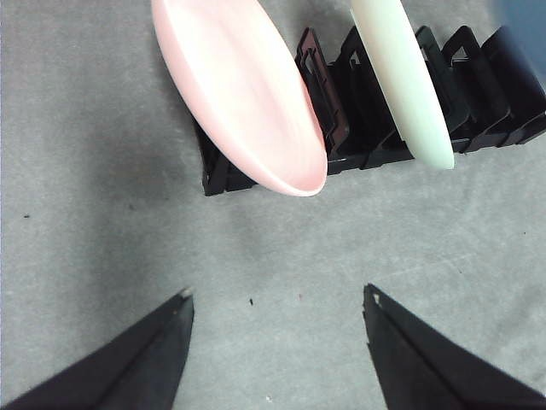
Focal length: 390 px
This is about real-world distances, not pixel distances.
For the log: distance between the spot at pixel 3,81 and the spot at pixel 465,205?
45.2 cm
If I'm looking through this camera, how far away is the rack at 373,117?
35.5 cm
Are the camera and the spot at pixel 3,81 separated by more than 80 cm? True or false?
False
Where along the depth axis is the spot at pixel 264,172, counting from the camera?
23.4 cm
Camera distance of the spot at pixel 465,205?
42.0 cm
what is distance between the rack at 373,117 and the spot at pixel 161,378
30.9 cm
